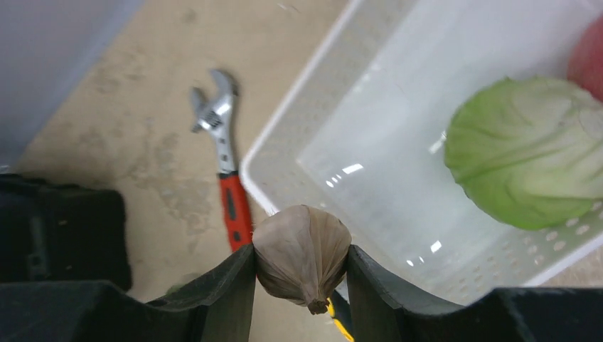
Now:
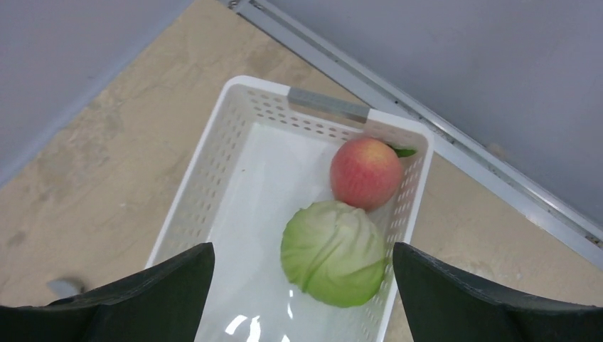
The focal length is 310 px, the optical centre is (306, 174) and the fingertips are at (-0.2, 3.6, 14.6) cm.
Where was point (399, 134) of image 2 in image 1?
out of view
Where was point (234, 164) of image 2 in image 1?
out of view
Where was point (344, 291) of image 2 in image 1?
[519, 209]
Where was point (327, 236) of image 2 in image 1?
[539, 133]
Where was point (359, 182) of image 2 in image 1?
out of view
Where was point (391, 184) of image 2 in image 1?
out of view
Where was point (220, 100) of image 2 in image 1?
out of view
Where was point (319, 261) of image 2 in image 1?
[506, 161]
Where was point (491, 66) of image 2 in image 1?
out of view
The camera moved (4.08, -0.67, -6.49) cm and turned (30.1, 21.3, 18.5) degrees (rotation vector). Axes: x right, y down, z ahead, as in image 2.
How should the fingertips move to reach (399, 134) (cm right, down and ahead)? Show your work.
Same point in image 1: out of view, so can't triangulate
Depth by eye ≈ 29.2 cm
Right of the camera = (x − centre x) × depth / focal length = (399 − 306) × 29.2 / 310 = 8.8 cm
Down from the camera = (y − centre y) × depth / focal length = (134 − 174) × 29.2 / 310 = -3.8 cm
From the fingertips = (right, down, depth) − fingertips = (8.8, -3.8, 29.2) − (-0.2, 3.6, 14.6) = (9.0, -7.4, 14.6) cm
Is that point where the fingertips would close? no
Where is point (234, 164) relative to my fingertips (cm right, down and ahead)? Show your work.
Same point in image 1: out of view, so can't triangulate
Depth by eye ≈ 36.7 cm
Right of the camera = (x − centre x) × depth / focal length = (234 − 306) × 36.7 / 310 = -8.5 cm
Down from the camera = (y − centre y) × depth / focal length = (164 − 174) × 36.7 / 310 = -1.2 cm
From the fingertips = (right, down, depth) − fingertips = (-8.5, -1.2, 36.7) − (-0.2, 3.6, 14.6) = (-8.3, -4.8, 22.1) cm
Is that point where the fingertips would close? no
